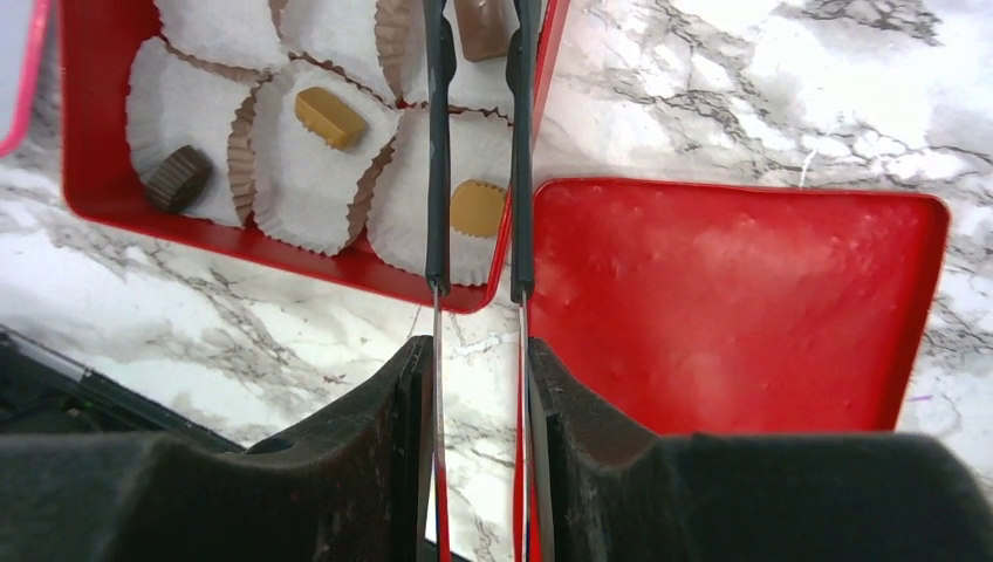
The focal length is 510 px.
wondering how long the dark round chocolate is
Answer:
Around 3.6cm
